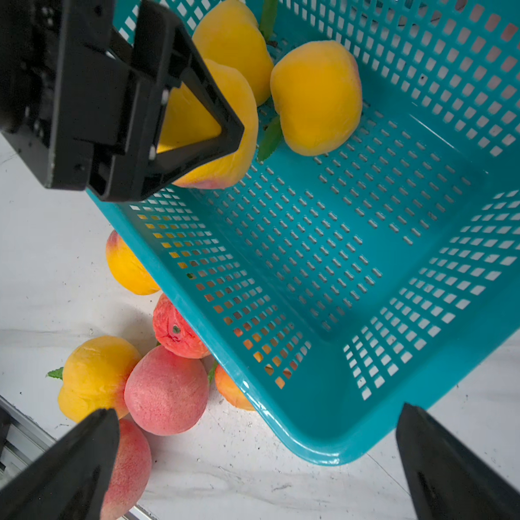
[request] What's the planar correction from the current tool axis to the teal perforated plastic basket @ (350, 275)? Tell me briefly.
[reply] You'd move 84 millimeters to the right and 42 millimeters down.
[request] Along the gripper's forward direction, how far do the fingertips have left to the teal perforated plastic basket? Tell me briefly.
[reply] 170 millimeters more.
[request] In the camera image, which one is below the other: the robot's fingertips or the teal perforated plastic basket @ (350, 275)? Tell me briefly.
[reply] The robot's fingertips appear below the teal perforated plastic basket @ (350, 275) in the camera image.
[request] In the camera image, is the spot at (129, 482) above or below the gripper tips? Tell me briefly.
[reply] The spot at (129, 482) appears below the gripper tips in the camera image.
